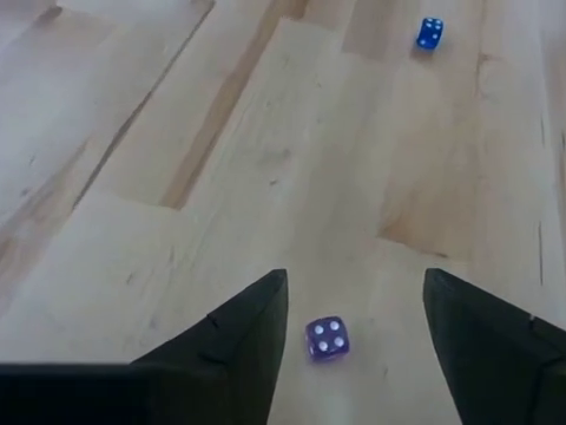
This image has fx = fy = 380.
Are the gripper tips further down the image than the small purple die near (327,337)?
no
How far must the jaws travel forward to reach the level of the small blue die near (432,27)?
0.171 m
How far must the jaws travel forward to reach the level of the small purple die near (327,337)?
0.020 m
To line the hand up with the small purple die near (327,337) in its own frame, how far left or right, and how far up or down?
0.009 m left and 0.034 m down
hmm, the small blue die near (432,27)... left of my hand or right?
right
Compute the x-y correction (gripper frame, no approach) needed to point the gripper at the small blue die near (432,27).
0.058 m right and 0.085 m up
